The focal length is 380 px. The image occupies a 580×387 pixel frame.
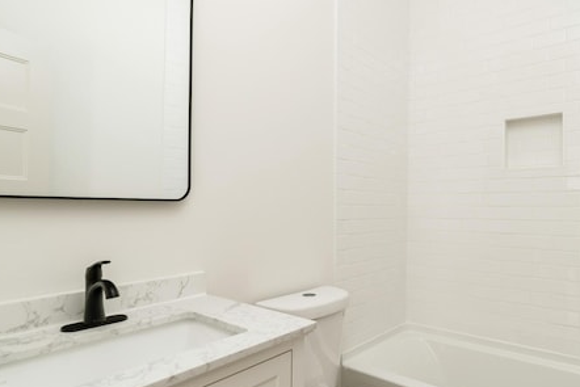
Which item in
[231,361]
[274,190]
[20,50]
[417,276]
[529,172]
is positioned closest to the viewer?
[231,361]

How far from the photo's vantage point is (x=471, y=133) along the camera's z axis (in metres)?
2.19

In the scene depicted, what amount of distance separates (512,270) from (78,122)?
6.98 feet

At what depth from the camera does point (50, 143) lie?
1091 mm

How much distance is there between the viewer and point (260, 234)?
1.60 m

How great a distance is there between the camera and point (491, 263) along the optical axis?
209cm

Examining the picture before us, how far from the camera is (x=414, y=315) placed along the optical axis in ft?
7.85

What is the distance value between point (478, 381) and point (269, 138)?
174 centimetres

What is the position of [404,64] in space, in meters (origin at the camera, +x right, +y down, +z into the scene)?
(0.75, -0.83, 2.44)

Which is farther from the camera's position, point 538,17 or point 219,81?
point 538,17

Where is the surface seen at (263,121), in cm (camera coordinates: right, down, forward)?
(-11, -30, 162)

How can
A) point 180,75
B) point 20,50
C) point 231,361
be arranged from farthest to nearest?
point 180,75 > point 20,50 > point 231,361

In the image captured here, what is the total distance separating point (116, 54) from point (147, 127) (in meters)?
0.23

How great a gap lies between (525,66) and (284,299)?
1794 mm

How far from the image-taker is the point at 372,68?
2.17m

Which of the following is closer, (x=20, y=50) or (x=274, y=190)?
(x=20, y=50)

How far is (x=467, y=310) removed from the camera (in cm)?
217

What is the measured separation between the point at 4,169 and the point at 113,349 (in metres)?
0.53

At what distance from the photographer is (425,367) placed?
212 cm

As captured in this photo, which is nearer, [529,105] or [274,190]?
[274,190]

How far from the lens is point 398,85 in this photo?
237cm

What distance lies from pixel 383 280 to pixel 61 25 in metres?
1.90

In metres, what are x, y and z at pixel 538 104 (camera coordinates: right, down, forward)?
(1.34, -0.48, 1.95)
